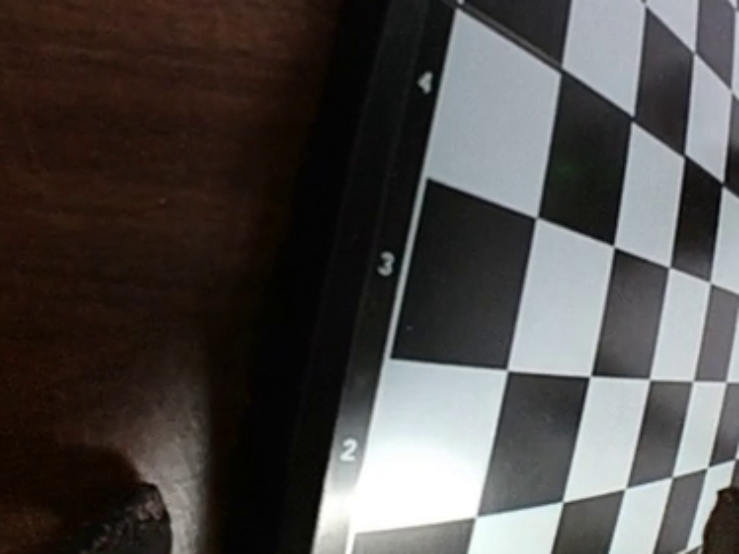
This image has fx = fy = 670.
what sideways move puts the gripper in line with the board seen at (554, 355)? Answer: 2.6 cm right
What distance along the pointing axis separates the jaws from the board seen at (554, 355)? Answer: about 5.6 cm
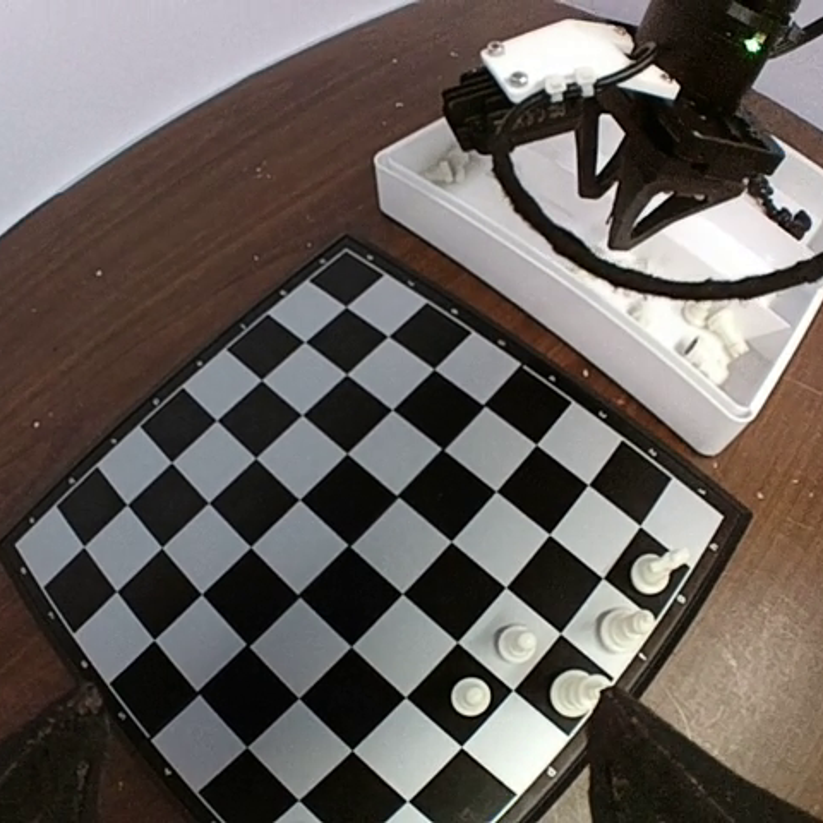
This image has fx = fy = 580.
what sideways move puts the gripper in line with the white rectangular tray seen at (467, 218)? Answer: 6.6 cm right
What distance along the pointing axis separates the jaws from the board seen at (367, 484)? Answer: about 16.8 cm
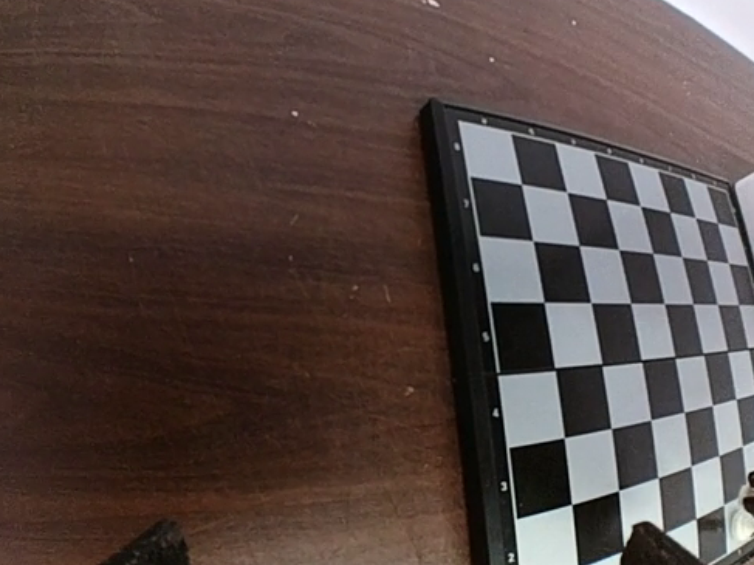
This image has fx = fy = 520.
what sideways move puts the gripper in line with the board seen at (612, 355)? Answer: 10.5 cm right
What distance along the pointing axis separates the jaws from the board seen at (612, 355)? Answer: about 15.3 cm
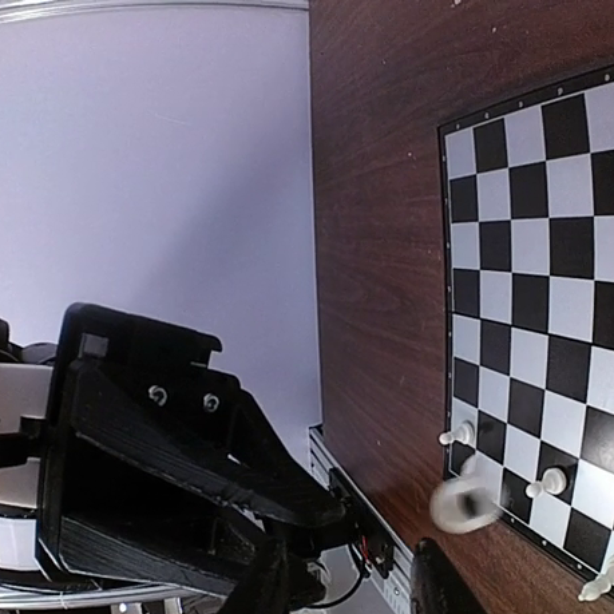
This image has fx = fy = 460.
what sideways move puts the gripper in line with the board seen at (605, 190)? Answer: 12.3 cm right
What distance along the pointing axis separates the jaws from the board seen at (605, 190)? Answer: about 13.3 cm
